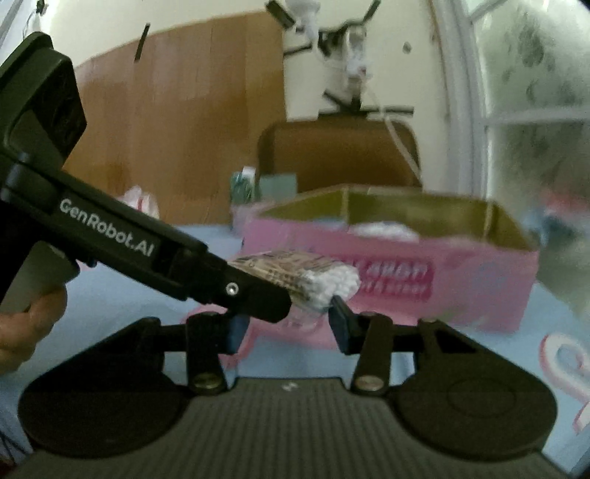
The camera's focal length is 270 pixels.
The distance from the camera to the brown chair seen at (339, 155) is 57 cm.
The estimated depth of the box seen at (406, 273) from the camera is 20 cm.
A straight line from the pack seen at (302, 276) to the brown chair seen at (339, 155) would be 48 cm long.
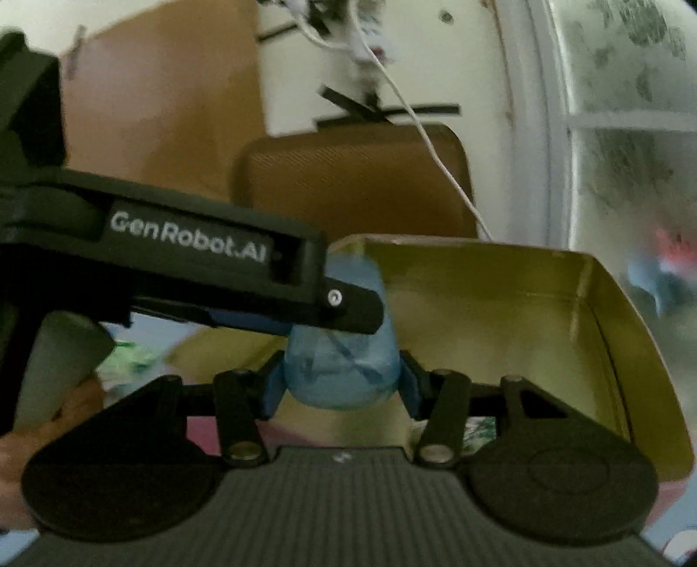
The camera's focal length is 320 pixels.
The distance from the camera to the spot at (358, 130) is 44 cm.
The estimated depth of the tin box seen at (501, 305) from the camera is 32 cm.
A straight line from the spot at (402, 210) to the tin box seen at (501, 305) would be 21 cm long.
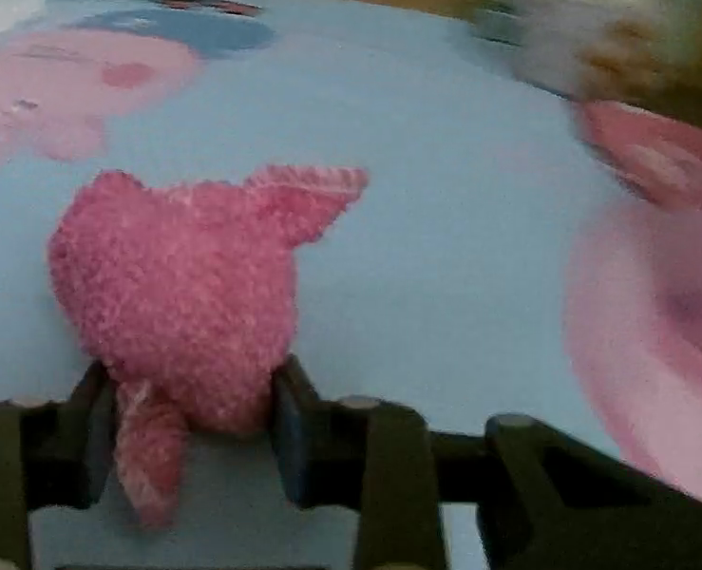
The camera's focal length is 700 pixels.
The distance from the camera to the spot at (693, 68) is 38 cm.
The estimated depth of the spot at (113, 312) from the camera is 12 cm.
A straight line from the spot at (407, 365) to the spot at (129, 210) would be 8 cm long.
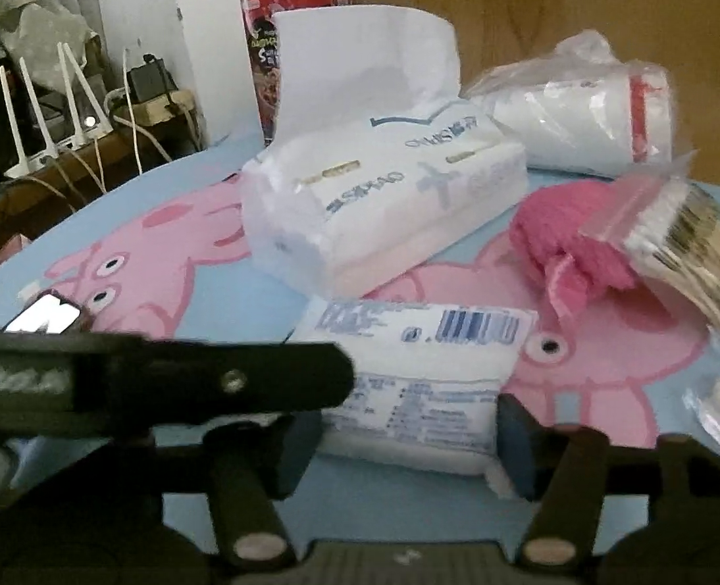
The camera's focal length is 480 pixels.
The distance from the camera to the large white tissue pack seen at (378, 196) is 23 cm.
The estimated depth of the wrapped white roll seen at (587, 118) from the camera is 28 cm.
A straight line from the wrapped white roll seen at (587, 118) to the phone seen at (48, 317) would be 37 cm long.
